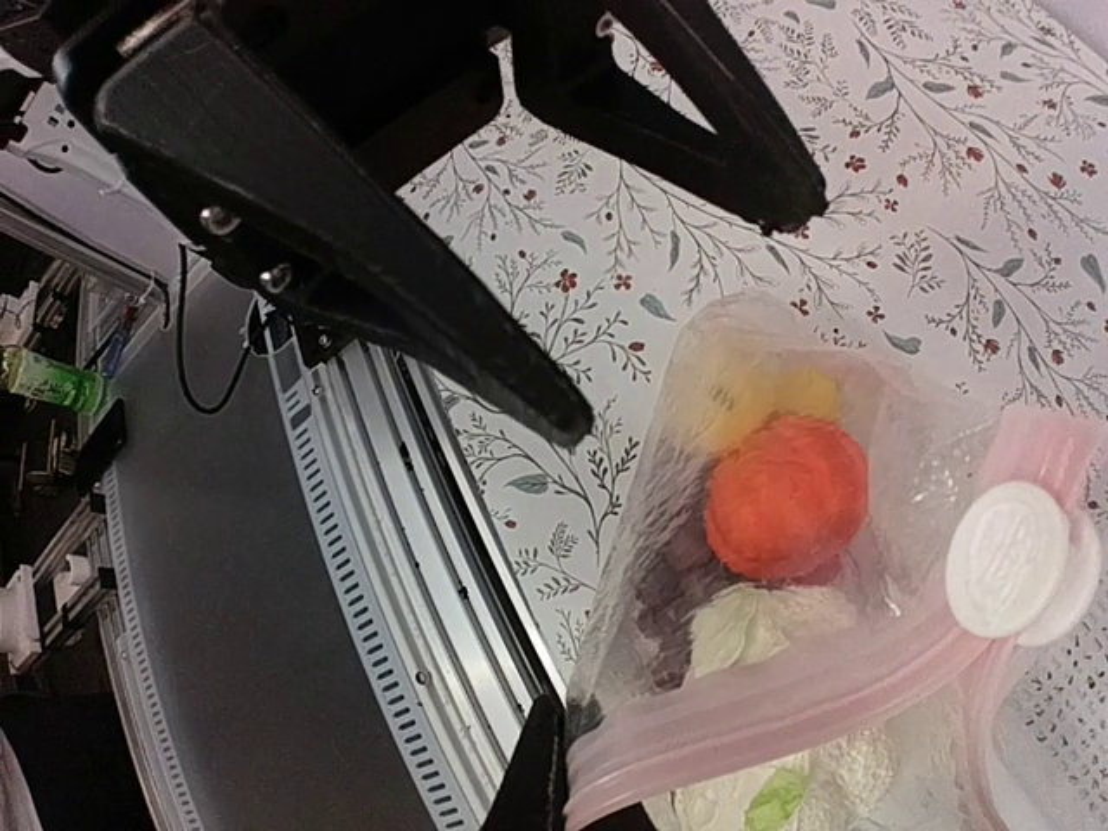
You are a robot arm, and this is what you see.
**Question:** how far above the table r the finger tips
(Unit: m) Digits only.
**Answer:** 0.289

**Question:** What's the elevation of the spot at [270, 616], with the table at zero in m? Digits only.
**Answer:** 0.000

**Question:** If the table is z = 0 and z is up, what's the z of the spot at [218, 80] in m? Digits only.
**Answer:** 0.360

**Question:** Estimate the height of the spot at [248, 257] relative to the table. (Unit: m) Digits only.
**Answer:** 0.329

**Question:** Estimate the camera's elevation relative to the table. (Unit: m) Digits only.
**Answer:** 0.387

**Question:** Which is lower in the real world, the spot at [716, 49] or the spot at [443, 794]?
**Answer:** spot at [443, 794]

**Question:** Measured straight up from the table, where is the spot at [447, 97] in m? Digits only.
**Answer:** 0.308

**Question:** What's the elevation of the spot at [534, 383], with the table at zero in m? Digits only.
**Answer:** 0.324

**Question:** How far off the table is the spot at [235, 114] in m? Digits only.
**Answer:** 0.356

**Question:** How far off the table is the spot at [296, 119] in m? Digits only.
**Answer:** 0.351

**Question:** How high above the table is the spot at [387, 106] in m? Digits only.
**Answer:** 0.318

